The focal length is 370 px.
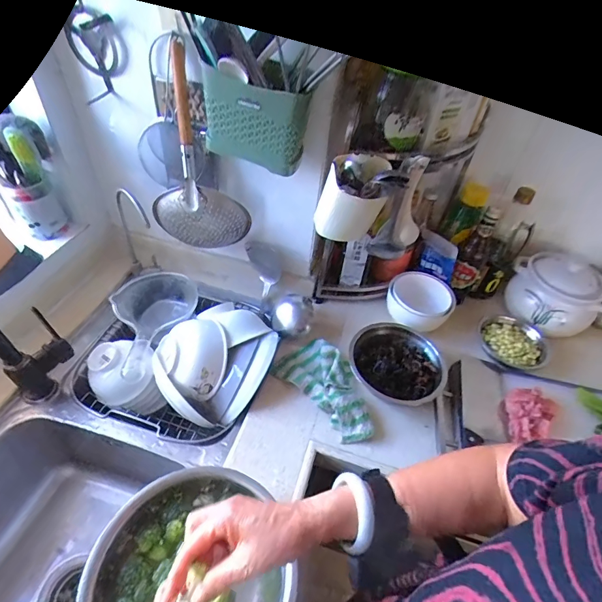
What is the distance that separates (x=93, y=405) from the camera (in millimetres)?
654

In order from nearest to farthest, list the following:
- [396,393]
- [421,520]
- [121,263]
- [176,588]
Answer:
1. [176,588]
2. [421,520]
3. [396,393]
4. [121,263]

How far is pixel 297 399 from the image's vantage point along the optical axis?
0.653 m

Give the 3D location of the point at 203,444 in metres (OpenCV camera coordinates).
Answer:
(-0.164, 0.242, 0.629)

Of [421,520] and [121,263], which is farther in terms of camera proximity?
[121,263]

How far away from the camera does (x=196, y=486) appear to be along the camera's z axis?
1.627 feet

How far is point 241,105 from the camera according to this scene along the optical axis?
520 mm

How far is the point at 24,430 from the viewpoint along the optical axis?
0.727 metres

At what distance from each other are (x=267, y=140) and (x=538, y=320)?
0.660 metres

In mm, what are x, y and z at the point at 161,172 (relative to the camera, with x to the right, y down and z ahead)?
(-265, -245, 712)

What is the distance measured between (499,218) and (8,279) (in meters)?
0.947

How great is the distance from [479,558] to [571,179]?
0.678m

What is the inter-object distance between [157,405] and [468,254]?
27.12 inches

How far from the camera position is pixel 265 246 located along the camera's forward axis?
2.535 ft

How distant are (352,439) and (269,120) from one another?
0.503 metres

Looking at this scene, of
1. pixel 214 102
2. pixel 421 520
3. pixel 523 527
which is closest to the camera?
pixel 523 527

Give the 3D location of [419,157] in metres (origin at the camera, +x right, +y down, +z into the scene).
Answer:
(0.191, -0.232, 0.604)

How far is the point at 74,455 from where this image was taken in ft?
2.410

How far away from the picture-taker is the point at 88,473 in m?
0.734

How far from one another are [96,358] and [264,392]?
12.04 inches

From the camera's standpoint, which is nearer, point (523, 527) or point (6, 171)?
point (523, 527)

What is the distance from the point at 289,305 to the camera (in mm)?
748
